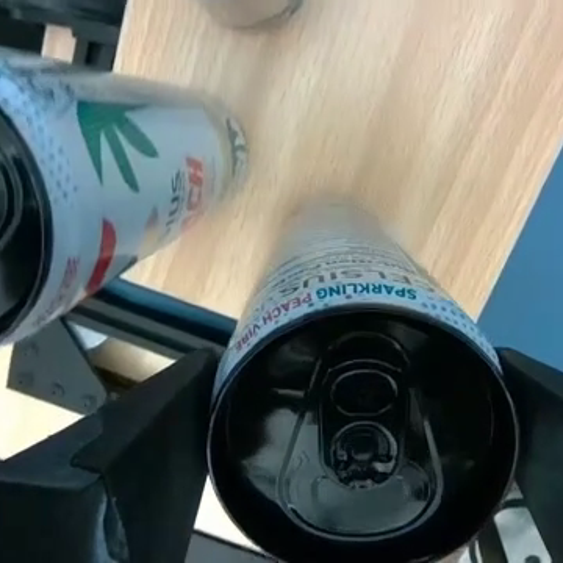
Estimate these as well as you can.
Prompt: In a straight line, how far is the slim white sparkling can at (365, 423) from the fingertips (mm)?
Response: 23 mm away.

